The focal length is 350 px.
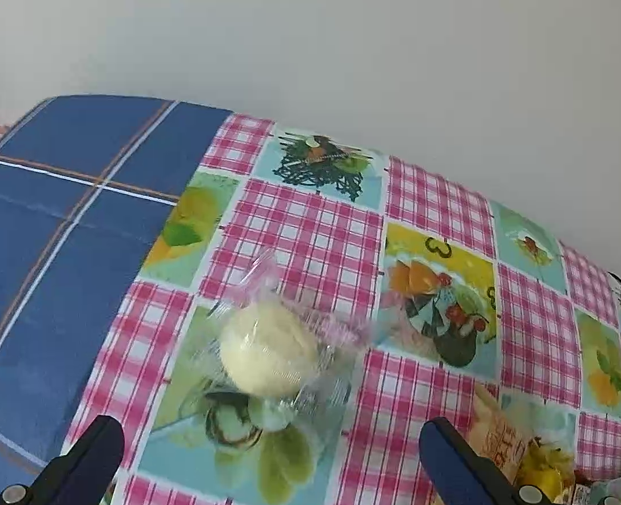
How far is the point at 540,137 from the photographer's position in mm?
304

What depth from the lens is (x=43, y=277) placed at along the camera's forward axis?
8.30 inches

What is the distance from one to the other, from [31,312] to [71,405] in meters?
0.081

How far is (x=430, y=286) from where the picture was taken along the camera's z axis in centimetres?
27.6

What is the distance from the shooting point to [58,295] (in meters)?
0.206

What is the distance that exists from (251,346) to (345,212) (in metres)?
0.165

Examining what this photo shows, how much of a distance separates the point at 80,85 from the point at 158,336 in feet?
1.249

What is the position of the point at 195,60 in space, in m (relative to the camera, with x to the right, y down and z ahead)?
(-0.115, -0.216, 0.330)

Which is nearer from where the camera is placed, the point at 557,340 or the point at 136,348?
the point at 136,348

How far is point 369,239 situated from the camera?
29.0 centimetres

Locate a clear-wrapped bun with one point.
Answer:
(267, 349)

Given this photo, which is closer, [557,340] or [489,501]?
[489,501]

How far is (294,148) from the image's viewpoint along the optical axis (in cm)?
33.3

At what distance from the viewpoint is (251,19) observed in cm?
29.4

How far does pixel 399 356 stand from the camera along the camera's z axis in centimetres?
23.6

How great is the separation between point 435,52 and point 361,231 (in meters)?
0.193

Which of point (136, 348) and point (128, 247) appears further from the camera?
point (128, 247)

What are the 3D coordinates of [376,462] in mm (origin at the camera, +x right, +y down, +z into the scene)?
(45, 130, 191)
